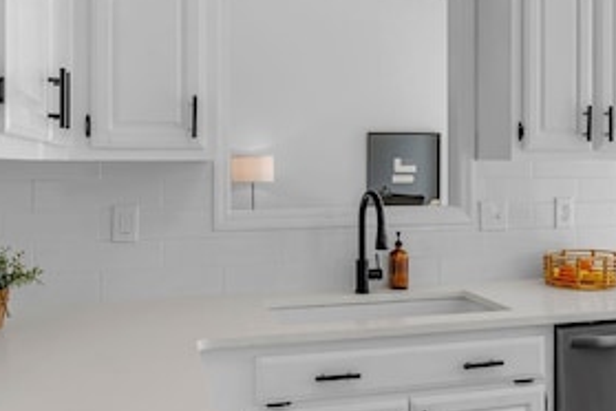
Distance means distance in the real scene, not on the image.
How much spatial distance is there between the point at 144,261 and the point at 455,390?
114 centimetres

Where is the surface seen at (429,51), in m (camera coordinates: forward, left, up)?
(5.40, -0.86, 1.08)

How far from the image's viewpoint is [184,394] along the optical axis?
162 centimetres

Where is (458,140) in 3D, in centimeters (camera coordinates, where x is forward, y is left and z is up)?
(295, -58, 25)

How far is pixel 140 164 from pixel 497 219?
1361 millimetres

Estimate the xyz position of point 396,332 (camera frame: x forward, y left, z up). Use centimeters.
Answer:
(223, -26, -36)

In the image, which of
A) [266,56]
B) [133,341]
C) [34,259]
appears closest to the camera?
[133,341]

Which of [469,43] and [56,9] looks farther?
[469,43]

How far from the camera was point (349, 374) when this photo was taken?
2221 millimetres

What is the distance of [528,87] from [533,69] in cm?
6

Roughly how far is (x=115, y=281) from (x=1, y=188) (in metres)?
0.47

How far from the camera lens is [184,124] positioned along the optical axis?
2394mm

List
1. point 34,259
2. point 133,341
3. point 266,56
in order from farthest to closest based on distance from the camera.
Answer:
1. point 266,56
2. point 34,259
3. point 133,341

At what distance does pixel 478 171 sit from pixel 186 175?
1104 mm

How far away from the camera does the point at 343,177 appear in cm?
530

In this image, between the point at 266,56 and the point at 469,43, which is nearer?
the point at 469,43

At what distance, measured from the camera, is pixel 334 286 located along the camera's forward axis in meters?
2.90

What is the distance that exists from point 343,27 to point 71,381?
3950mm

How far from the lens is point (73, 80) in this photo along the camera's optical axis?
2.28 metres

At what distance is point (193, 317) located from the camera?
2430 millimetres

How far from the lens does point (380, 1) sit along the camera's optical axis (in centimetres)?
532

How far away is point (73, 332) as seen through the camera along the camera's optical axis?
89.1 inches
